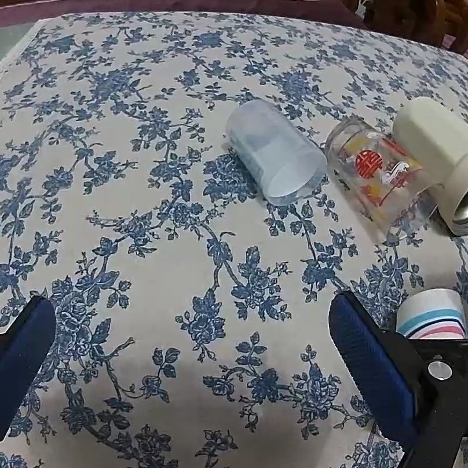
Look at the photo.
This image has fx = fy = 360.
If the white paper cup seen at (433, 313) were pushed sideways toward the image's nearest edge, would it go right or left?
Right

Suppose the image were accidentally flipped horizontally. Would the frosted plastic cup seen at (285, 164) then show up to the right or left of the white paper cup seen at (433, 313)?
Right

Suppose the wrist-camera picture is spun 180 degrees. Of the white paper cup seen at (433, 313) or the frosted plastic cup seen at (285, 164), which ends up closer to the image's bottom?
The frosted plastic cup

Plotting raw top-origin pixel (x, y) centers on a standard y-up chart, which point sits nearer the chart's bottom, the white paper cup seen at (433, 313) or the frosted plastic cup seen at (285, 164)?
The frosted plastic cup

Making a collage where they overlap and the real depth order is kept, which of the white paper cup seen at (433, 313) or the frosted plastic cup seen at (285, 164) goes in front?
The white paper cup

